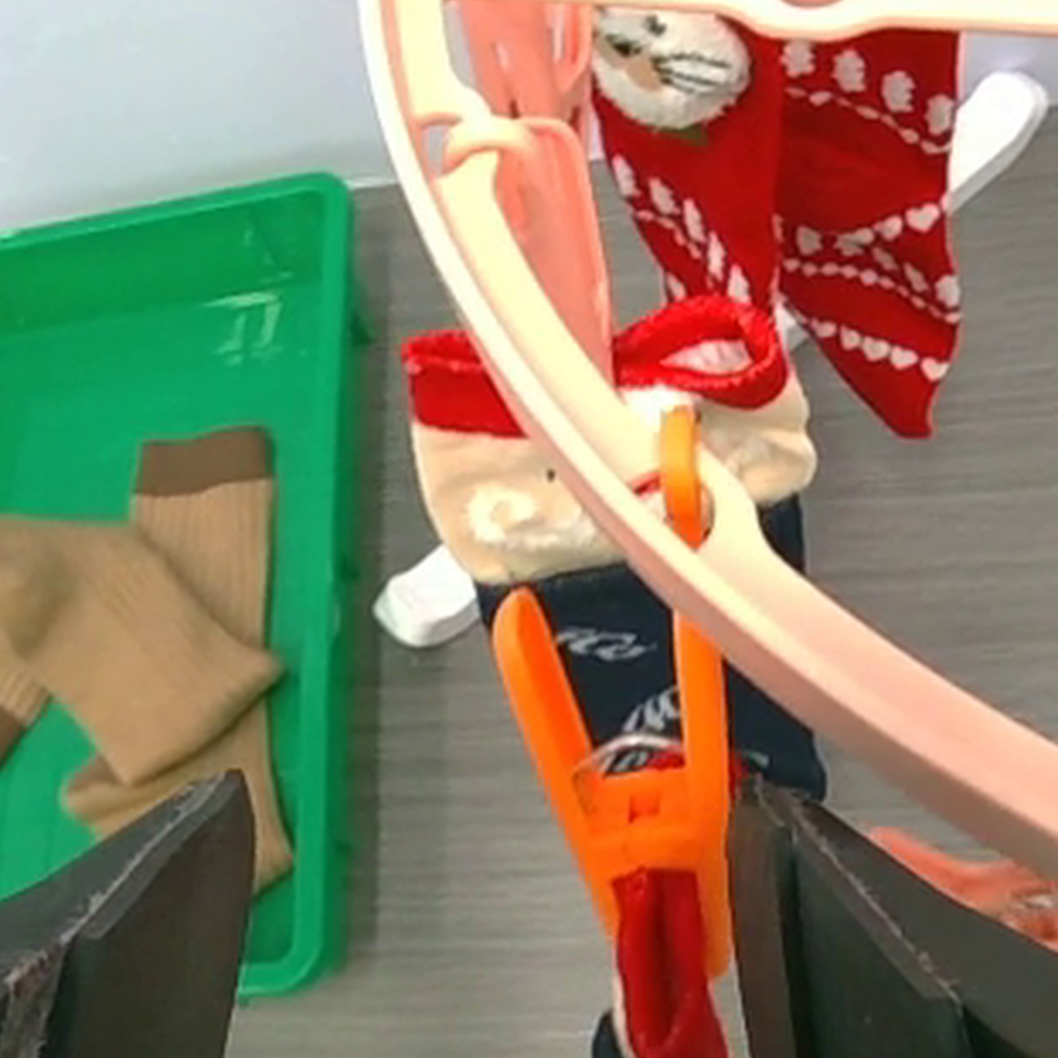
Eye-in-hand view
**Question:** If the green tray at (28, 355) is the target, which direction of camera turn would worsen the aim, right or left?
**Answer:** Right

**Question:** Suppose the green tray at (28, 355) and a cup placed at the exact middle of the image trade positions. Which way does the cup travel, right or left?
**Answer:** Left

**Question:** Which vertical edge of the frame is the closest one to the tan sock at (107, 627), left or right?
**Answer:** Left

